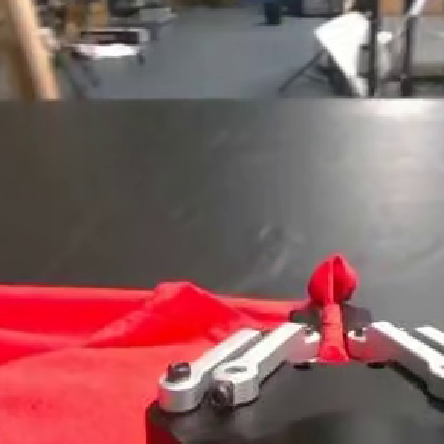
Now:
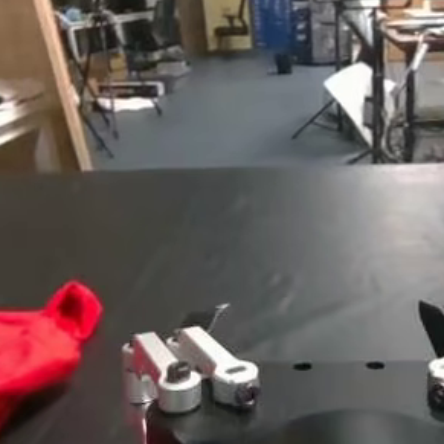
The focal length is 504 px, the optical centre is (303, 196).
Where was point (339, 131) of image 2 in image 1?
[330, 84]
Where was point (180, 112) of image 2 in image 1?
[164, 60]
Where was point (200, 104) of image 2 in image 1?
[185, 53]
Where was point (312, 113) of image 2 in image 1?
[301, 65]
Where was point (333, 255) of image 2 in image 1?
[337, 202]
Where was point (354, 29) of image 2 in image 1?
out of view
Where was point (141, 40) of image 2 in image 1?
out of view
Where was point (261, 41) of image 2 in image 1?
out of view
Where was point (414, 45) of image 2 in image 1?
out of view
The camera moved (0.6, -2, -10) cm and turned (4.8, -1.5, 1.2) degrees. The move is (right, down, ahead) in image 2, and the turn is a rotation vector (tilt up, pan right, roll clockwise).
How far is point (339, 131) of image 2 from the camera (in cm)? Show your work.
In image 1: (330, 84)
Lens distortion: small
With the camera's turn undone = (330, 84) rotated by (-4.8, 1.5, -1.2) degrees = (341, 127)
Disparity in y = 127 - 131 = -4 px, too small to triangulate
Depth ≈ 363.6 cm
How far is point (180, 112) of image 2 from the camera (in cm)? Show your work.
In image 1: (164, 60)
Lens distortion: small
With the camera's turn undone = (164, 60) rotated by (-4.8, 1.5, -1.2) degrees = (178, 108)
Disparity in y = 108 - 112 = -4 px, too small to triangulate
Depth ≈ 447.2 cm
